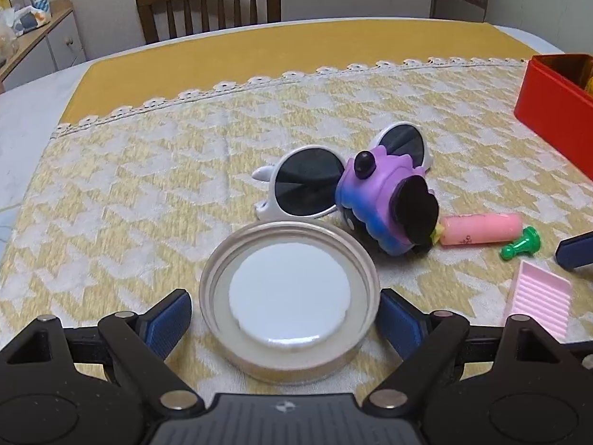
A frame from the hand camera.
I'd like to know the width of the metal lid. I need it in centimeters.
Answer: 7.4 cm
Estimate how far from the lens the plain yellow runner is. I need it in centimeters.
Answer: 37.9 cm
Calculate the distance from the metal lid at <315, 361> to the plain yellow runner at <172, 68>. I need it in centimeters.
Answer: 36.3 cm
